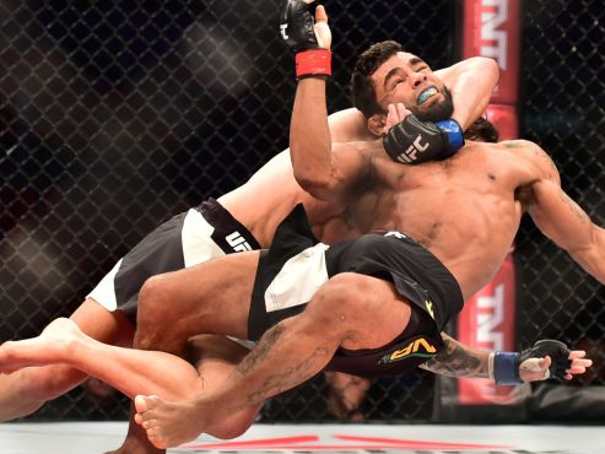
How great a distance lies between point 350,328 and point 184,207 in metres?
3.92

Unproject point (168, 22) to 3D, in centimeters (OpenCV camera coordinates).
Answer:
(-47, -71, 763)

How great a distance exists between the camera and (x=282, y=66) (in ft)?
25.6

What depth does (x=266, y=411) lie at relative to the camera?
7.49m

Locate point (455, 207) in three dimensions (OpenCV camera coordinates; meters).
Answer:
(0.29, -0.04, 4.09)

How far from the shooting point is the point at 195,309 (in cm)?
390

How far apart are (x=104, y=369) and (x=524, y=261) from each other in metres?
4.25

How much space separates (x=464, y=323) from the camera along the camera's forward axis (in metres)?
6.96

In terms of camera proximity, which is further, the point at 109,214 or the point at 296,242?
the point at 109,214

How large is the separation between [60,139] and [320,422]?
50.9 inches

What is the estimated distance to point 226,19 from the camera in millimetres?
7517

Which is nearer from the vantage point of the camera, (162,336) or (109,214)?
(162,336)

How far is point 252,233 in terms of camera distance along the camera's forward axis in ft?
14.5

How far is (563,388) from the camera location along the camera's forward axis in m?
7.28

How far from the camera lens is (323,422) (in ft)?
24.1

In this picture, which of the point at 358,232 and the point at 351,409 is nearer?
the point at 358,232

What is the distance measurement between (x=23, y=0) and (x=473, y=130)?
9.70 ft

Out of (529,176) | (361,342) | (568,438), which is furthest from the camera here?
(568,438)

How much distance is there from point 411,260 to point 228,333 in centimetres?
43

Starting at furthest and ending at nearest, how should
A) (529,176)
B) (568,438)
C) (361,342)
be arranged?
(568,438)
(529,176)
(361,342)

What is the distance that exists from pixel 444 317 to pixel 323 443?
7.80 feet

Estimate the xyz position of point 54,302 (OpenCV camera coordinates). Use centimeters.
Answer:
(-83, 25, 730)

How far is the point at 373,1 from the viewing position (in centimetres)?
761
